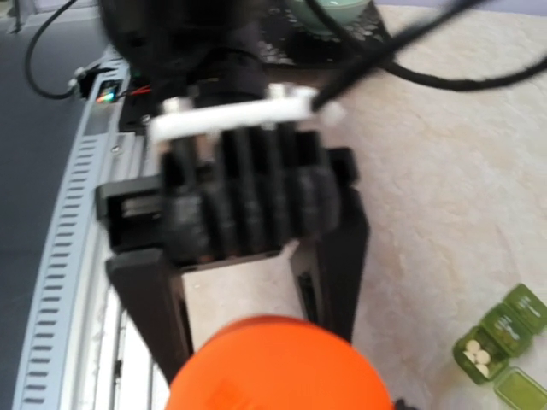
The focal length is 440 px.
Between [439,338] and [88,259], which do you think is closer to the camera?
[439,338]

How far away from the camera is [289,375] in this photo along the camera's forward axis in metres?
0.077

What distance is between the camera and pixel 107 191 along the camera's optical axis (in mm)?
150

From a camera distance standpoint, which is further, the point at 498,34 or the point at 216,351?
the point at 498,34

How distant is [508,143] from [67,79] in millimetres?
549

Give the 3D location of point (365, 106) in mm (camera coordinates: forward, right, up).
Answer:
(491, 111, 114)

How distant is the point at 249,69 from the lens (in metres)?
0.185

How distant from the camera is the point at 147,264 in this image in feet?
0.465

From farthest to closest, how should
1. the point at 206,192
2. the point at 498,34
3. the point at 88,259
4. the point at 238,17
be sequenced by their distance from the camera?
the point at 498,34, the point at 88,259, the point at 238,17, the point at 206,192

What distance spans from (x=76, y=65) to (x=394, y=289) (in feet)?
1.594

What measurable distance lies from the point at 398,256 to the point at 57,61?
507 millimetres

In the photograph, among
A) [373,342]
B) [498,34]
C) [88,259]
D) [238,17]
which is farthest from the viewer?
[498,34]

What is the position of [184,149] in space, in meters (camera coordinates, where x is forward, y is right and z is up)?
(0.083, -0.016, 0.011)

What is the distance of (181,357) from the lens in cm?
14.7

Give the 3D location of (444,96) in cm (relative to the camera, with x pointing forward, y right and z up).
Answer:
(50.4, 21.4, 13.4)

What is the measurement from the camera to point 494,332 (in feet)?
1.016

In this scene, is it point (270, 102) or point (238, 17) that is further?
point (238, 17)

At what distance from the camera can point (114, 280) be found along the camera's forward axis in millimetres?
140

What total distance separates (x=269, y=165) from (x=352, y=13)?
19.68 inches

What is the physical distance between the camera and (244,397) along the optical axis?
0.074 metres

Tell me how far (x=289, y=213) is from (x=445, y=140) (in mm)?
432

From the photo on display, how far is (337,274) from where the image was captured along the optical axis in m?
0.157

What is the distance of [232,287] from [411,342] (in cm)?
15.3
